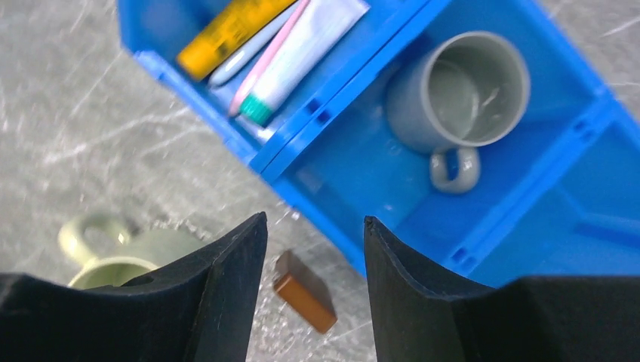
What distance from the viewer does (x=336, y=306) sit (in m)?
0.350

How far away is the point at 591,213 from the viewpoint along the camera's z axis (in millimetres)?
364

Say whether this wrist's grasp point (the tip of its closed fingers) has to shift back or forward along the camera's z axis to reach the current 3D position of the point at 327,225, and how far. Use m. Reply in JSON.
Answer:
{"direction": "forward", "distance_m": 0.138}

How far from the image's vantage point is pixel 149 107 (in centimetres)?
31.8

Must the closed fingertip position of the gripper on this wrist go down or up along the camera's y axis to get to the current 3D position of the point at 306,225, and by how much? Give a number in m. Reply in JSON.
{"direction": "down", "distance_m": 0.030}

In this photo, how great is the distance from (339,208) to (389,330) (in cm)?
25.5

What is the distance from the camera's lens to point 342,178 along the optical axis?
340mm

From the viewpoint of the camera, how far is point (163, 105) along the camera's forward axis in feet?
1.048

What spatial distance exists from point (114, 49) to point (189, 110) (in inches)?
3.52

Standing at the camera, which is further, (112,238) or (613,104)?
(112,238)

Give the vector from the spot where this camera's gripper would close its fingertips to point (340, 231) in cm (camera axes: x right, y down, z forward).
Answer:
(1.8, 2.7, 14.2)

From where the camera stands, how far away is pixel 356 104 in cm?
33.7

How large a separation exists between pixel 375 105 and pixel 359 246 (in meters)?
0.145

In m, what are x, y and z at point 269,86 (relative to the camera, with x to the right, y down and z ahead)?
(-0.052, -0.084, 0.297)

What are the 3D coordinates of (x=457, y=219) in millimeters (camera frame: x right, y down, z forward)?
(108, 33, 269)

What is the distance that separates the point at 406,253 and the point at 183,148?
28.6 centimetres

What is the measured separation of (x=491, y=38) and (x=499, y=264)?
0.788 ft

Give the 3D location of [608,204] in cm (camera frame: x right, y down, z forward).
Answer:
(28.8, 2.6, 33.0)

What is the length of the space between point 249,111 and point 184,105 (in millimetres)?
76

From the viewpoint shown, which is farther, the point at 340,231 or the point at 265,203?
the point at 265,203

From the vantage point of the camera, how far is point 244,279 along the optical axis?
0.109 metres

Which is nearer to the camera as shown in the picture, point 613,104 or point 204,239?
point 613,104

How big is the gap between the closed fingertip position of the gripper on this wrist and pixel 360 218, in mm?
201

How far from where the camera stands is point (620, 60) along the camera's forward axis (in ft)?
1.203

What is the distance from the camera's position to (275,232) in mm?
338
